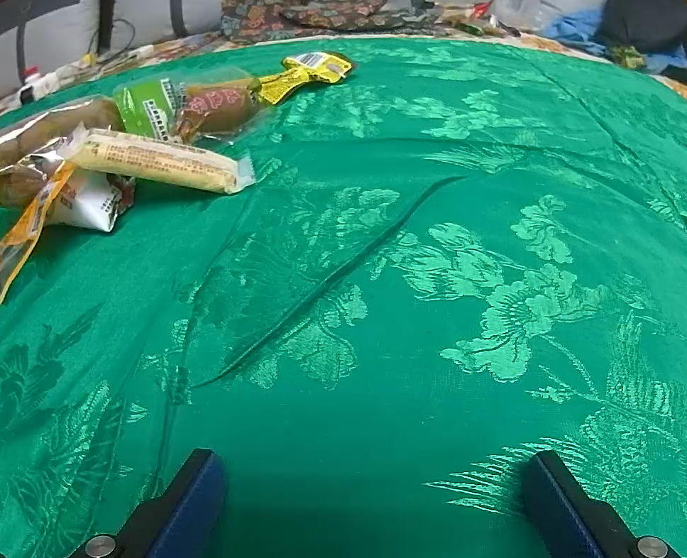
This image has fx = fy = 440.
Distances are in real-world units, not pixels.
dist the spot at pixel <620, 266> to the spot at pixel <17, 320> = 288mm
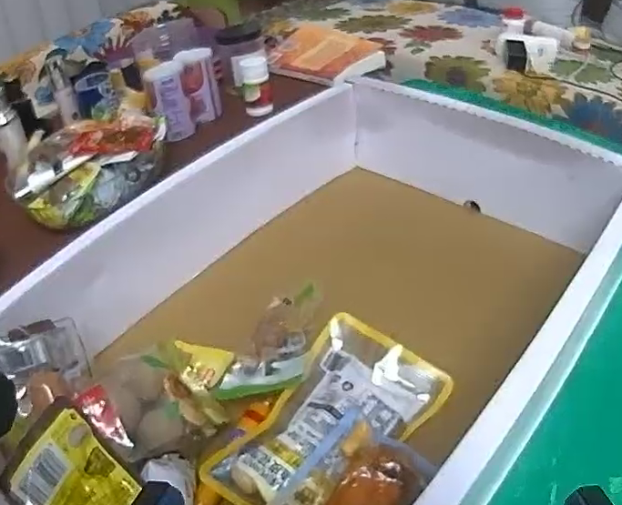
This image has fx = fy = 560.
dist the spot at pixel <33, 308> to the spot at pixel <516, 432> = 336mm
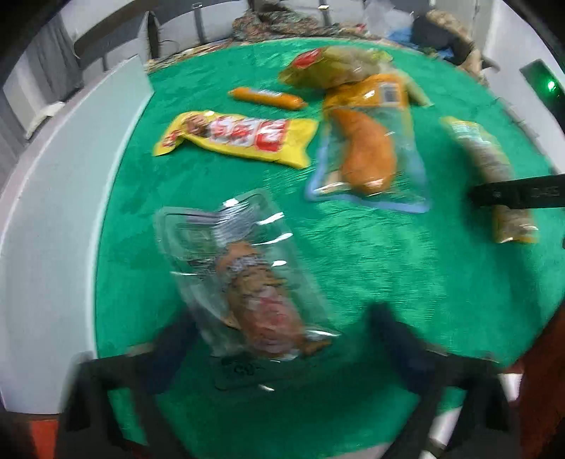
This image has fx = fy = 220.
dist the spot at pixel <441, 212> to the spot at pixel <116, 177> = 319mm
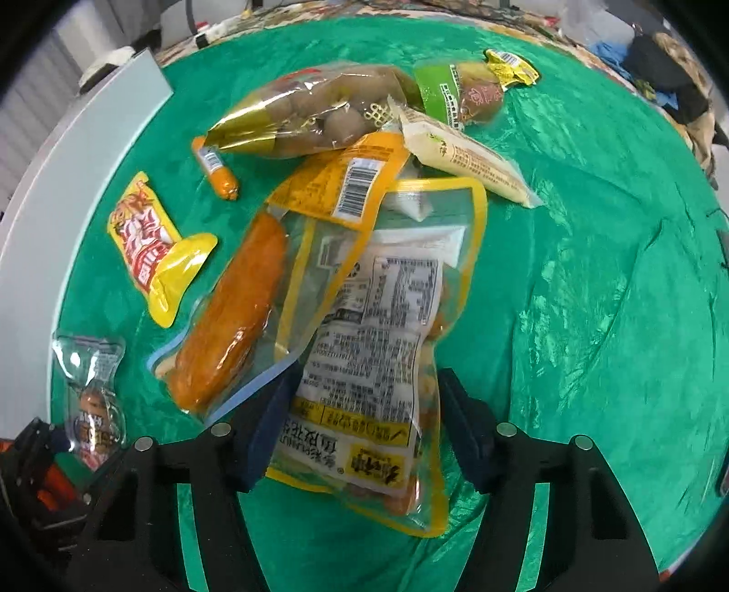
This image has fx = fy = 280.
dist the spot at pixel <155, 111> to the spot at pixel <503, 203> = 412mm
